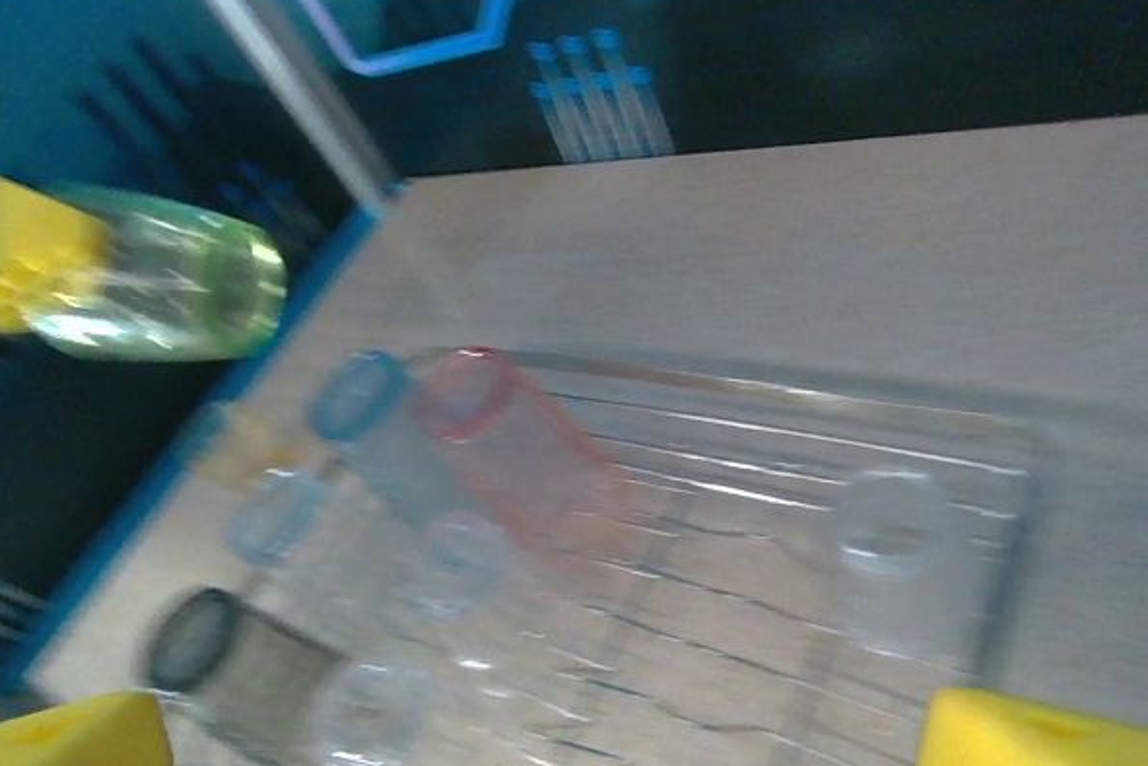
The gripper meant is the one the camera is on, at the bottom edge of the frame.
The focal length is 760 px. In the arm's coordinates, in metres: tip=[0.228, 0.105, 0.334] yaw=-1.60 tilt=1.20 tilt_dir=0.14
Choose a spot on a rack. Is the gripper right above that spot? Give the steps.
Rack: pixel (1028, 483)
Going straight down, the gripper lands: below the picture
Offset right in the picture ≈ 0.153 m
Offset up in the picture ≈ 0.216 m
Picture right, in the arm's axes = (cos(yaw), sin(yaw)) = (cos(-1.60), sin(-1.60)) = (-0.029, -1.000)
Picture up, in the arm's axes = (-sin(yaw), cos(yaw)) = (1.000, -0.029)
Move = offset right × picture right + offset up × picture up = 0.153 × (-0.029, -1.000) + 0.216 × (1.000, -0.029) = (0.212, -0.159) m
Target = tip + move = (0.228, 0.105) + (0.212, -0.159) = (0.440, -0.054) m
Length of the move = √(0.212² + (-0.159)²) = 0.265 m
Lined up (within 0.02 m)? 0.265 ≥ 0.02, so no
